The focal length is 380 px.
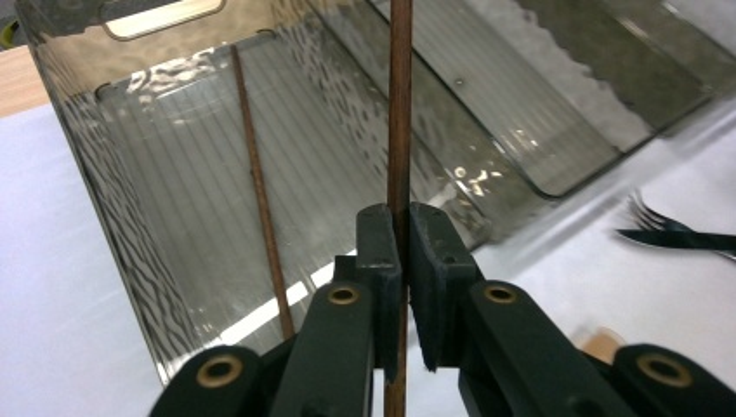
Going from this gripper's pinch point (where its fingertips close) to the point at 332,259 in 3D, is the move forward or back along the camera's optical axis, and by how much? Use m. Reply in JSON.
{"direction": "forward", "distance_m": 0.128}

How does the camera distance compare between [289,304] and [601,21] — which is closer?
[289,304]

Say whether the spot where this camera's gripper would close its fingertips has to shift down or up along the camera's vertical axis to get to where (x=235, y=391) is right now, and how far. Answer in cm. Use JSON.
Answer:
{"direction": "down", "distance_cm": 1.7}

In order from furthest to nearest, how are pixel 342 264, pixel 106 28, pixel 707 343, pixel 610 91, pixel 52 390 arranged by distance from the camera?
pixel 610 91
pixel 106 28
pixel 707 343
pixel 52 390
pixel 342 264

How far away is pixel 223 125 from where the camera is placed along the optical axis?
0.28 metres

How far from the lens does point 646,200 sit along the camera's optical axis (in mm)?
288

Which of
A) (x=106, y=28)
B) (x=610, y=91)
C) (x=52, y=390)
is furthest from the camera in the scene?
(x=610, y=91)

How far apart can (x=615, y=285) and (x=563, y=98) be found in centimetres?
16.2

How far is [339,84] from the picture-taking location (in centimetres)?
25.4

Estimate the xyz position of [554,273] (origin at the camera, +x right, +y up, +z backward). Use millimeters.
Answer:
(127, -44, -255)

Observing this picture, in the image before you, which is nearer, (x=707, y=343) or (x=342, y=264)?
(x=342, y=264)

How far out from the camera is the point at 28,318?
0.21 meters

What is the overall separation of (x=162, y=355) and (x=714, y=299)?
1.106 feet

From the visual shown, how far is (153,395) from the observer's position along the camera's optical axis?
0.660 ft

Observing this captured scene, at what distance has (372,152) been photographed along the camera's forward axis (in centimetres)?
25.9

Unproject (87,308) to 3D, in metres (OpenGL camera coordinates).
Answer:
(-0.163, -0.058, -0.217)

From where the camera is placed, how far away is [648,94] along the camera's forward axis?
0.26 meters

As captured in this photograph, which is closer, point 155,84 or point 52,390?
point 52,390

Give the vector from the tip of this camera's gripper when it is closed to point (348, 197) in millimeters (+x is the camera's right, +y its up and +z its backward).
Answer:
(-23, 16, -149)

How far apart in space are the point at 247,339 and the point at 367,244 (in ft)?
0.53

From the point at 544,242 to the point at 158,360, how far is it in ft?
0.79

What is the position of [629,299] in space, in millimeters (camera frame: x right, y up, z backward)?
(176, -61, -252)

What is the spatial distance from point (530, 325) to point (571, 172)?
0.27 meters

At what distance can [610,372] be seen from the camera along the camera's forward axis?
0.06m

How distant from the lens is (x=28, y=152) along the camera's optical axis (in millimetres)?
256

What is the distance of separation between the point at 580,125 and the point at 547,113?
2.9 cm

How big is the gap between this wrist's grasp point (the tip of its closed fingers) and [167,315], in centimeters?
12.9
